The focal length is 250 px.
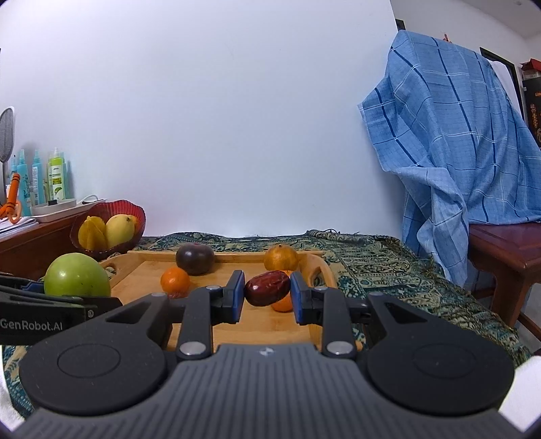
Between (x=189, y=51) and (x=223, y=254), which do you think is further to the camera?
(x=189, y=51)

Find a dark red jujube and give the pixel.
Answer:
(267,287)

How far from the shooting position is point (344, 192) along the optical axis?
2.394 feet

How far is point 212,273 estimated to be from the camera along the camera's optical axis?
402 mm

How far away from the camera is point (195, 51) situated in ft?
2.158

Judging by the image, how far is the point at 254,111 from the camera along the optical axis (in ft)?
2.280

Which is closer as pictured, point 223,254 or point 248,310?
point 248,310

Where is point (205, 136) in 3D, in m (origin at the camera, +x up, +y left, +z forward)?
(0.238, 0.186, 0.713)

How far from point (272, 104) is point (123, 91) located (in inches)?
20.41

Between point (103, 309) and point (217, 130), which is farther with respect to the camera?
point (217, 130)

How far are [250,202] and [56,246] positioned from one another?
0.584 meters

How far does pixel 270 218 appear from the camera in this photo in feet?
2.463

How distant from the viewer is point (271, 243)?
591mm

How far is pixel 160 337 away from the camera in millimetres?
71

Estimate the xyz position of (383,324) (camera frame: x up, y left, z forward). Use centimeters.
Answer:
(-3.3, -3.5, 6.6)

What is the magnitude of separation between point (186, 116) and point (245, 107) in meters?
0.183

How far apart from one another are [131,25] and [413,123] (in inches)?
40.55

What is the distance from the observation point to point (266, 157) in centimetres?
71.9
